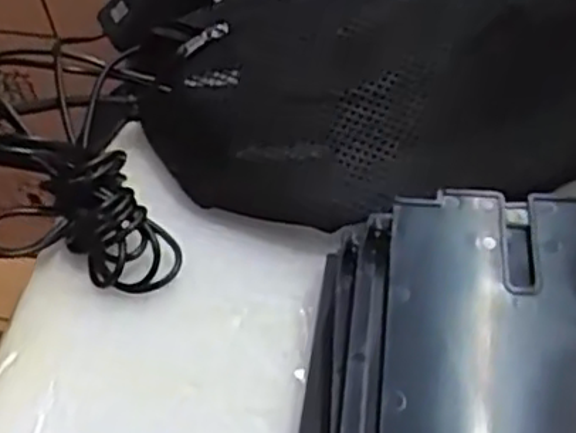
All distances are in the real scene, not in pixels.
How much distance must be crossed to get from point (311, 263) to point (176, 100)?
106mm

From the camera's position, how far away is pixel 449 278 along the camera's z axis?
281mm

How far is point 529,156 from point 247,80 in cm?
14.2

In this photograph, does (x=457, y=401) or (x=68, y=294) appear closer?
(x=457, y=401)

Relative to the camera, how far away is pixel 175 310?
37.0 centimetres

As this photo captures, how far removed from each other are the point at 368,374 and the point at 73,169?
0.180m

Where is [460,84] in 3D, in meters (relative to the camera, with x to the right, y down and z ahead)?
(0.081, -0.062, 0.375)

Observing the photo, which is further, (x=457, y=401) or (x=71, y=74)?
(x=71, y=74)

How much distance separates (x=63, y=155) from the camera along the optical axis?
372 millimetres

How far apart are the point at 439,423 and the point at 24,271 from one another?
0.570m

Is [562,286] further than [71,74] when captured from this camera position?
No

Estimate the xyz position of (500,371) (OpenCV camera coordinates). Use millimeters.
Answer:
(68, 50, 255)

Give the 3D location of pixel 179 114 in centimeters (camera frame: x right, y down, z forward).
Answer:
(-5.4, -5.1, 41.0)

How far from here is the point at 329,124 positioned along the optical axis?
0.388 meters

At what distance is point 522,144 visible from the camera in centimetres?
38.2

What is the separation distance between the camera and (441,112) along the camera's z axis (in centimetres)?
37.9

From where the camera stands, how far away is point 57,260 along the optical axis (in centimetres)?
38.4

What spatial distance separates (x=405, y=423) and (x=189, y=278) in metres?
0.161

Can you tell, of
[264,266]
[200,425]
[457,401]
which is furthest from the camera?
[264,266]

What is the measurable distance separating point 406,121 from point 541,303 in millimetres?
138

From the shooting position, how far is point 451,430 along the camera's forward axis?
0.244 m

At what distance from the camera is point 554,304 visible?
0.270 meters

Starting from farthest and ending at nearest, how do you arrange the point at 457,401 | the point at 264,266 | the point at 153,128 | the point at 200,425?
the point at 153,128 → the point at 264,266 → the point at 200,425 → the point at 457,401
